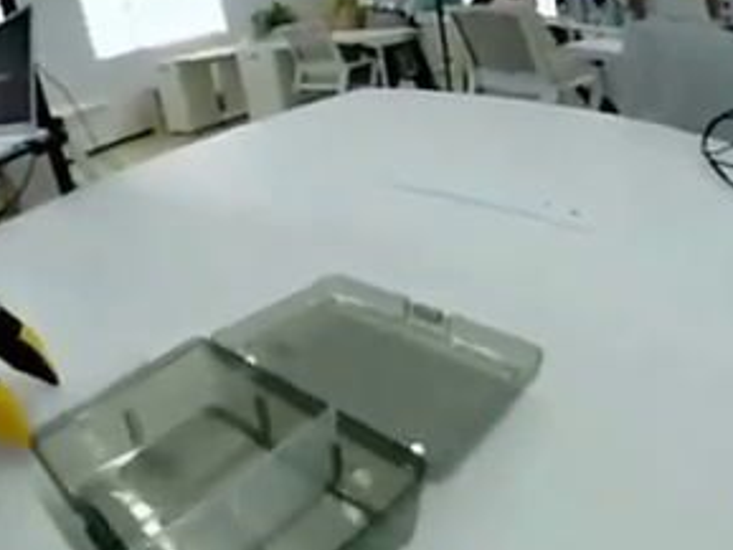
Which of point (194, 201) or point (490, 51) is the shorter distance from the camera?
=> Point (194, 201).
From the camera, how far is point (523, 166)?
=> 693 millimetres.
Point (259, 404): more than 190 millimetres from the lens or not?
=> Yes.
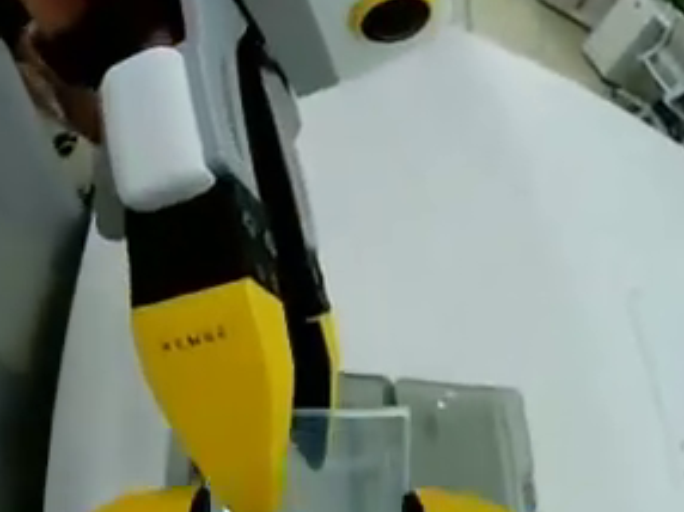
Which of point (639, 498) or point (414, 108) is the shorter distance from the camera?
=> Point (639, 498).
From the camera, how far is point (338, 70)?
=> 161 millimetres.
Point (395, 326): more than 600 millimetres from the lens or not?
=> No.
